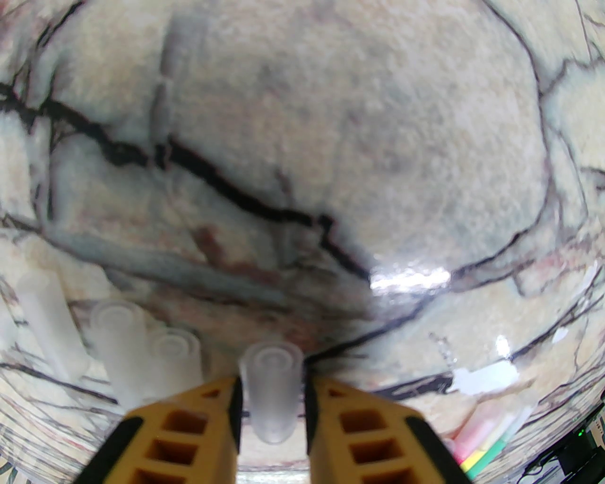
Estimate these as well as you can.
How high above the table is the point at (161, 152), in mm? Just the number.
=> 0
